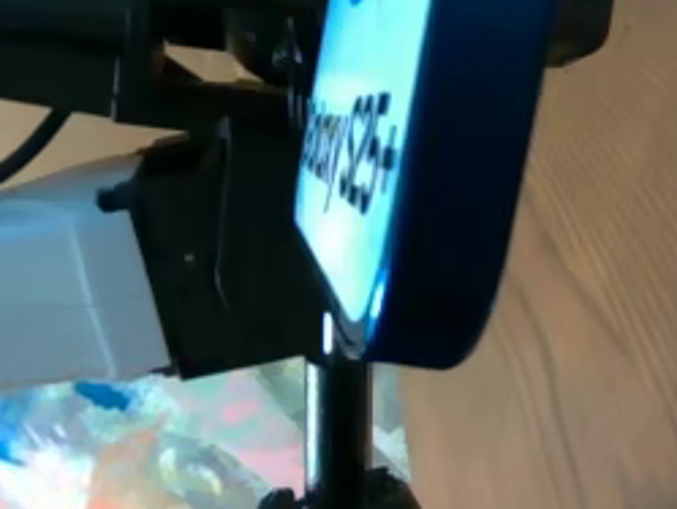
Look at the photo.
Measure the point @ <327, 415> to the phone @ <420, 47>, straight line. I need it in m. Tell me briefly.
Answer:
0.050 m
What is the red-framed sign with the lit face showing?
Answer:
Its frame is dark blue rather than red, and the lit face shows black lettering that includes "S25+".
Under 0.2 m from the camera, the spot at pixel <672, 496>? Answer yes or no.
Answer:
no
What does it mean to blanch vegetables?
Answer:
Boil briefly, then cool in ice water.
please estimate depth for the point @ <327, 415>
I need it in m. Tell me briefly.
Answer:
0.092 m from the camera.
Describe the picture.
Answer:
A lit screen in a dark blue casing is seen at an angle beside black hardware and a black pole, with a wood-grain surface and a multicoloured patch around them.
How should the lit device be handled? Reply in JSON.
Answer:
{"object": "lit device", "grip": "gently by its edges", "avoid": "pressing on the screen or pulling it against its mount"}
